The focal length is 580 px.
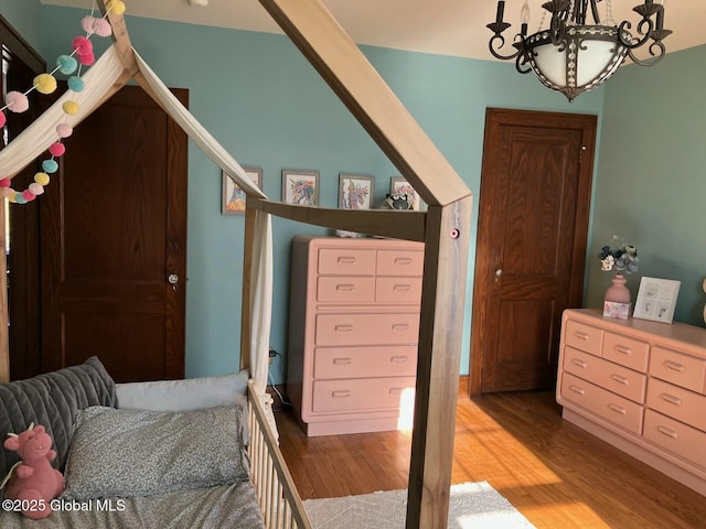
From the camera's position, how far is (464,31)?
11.4 ft

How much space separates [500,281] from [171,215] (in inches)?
93.1

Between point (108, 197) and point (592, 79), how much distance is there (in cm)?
278

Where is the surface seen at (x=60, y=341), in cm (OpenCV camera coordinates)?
(-178, 46, 354)

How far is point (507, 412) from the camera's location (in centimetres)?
407

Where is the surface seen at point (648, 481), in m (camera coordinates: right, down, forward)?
(1.59, 1.17, 3.14)

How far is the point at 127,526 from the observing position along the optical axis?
187cm

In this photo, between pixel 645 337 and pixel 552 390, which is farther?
pixel 552 390

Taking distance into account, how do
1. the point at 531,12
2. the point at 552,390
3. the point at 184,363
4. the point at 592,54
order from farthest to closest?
the point at 552,390 → the point at 184,363 → the point at 531,12 → the point at 592,54

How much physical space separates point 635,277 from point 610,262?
0.33 m

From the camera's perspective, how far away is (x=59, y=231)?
137 inches

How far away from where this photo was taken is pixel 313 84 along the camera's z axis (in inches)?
151

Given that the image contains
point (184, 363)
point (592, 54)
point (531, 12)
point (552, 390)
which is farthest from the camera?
point (552, 390)

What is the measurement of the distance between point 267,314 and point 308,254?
0.82m

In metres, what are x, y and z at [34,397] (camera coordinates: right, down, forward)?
(-1.18, 0.49, 2.16)

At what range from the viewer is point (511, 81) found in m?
4.20

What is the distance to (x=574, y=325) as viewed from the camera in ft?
12.8

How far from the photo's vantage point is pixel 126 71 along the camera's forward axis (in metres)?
2.42

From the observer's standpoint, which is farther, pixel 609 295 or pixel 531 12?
pixel 609 295

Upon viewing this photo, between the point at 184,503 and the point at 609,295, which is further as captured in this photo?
the point at 609,295

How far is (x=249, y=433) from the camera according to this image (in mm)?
2619

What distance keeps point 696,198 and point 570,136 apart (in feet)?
3.48

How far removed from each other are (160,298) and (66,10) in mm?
1760
